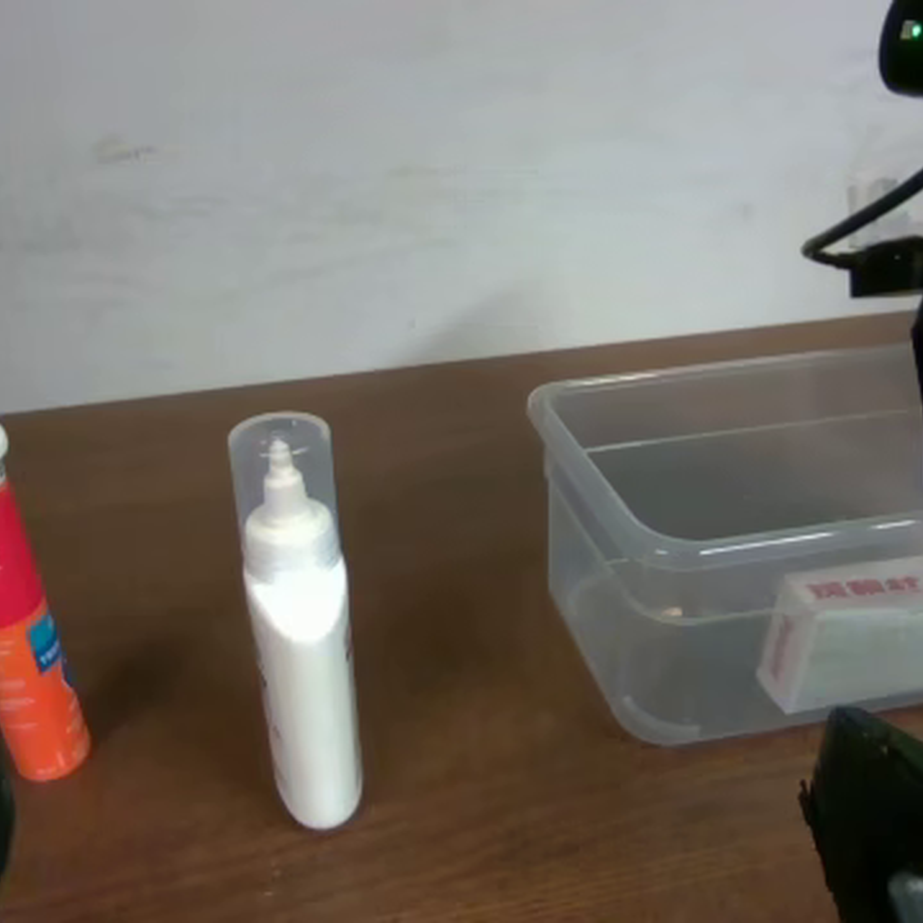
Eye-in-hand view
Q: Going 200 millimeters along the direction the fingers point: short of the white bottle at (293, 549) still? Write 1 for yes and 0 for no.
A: 0
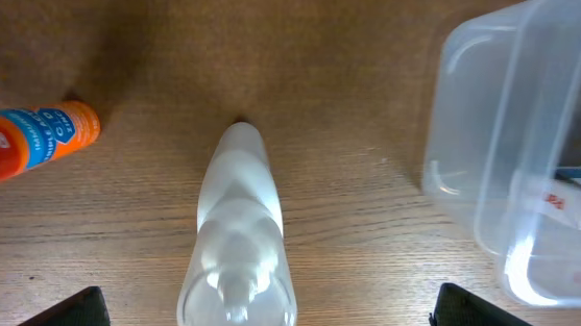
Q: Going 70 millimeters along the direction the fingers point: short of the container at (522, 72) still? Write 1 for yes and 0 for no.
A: 1
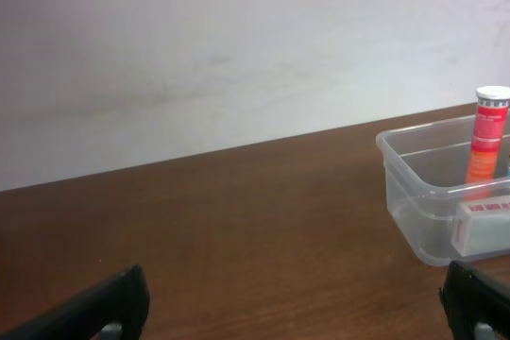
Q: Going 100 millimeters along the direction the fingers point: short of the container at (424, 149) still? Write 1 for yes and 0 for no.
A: 1
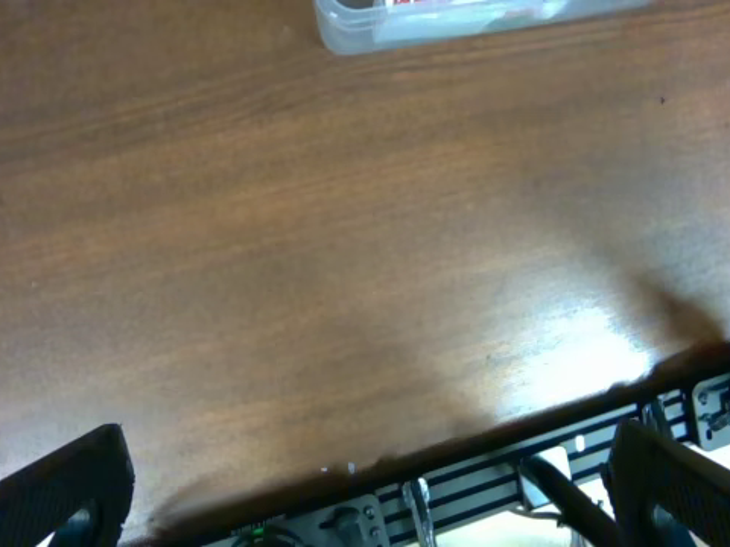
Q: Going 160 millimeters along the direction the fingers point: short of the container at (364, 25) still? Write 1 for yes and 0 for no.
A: 1
